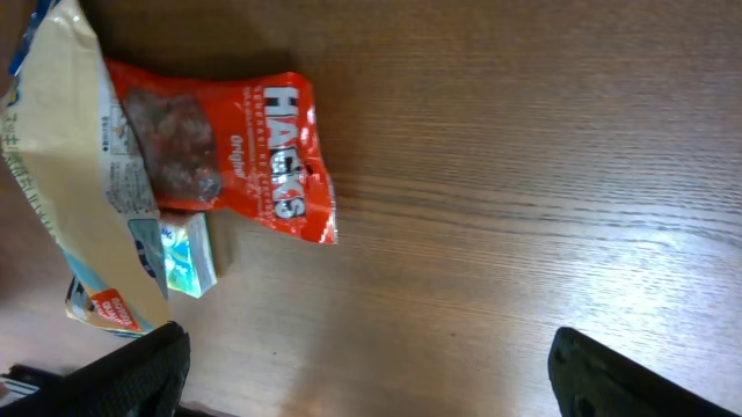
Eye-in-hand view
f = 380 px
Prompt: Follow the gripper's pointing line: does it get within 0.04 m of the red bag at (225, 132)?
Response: no

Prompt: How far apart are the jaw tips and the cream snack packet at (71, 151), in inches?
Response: Estimated at 9.0 in.

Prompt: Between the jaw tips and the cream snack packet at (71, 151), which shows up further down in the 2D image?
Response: The jaw tips are further down in the 2D image.

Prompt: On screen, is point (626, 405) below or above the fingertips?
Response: In the image, point (626, 405) is below the fingertips.

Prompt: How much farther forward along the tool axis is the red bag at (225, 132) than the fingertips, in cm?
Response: 15.1 cm ahead.

